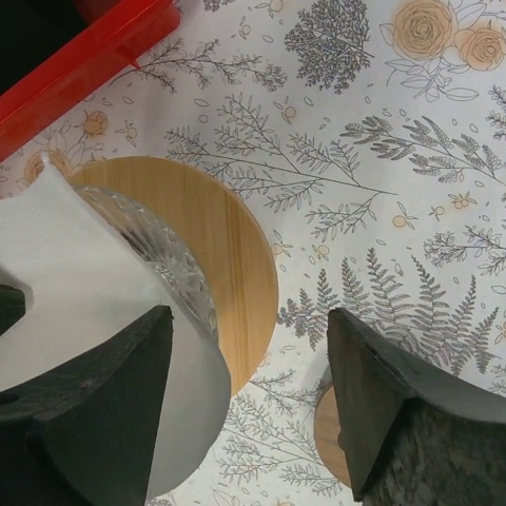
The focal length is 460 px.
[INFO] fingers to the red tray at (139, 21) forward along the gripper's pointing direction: 181 mm
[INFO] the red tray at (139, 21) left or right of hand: left
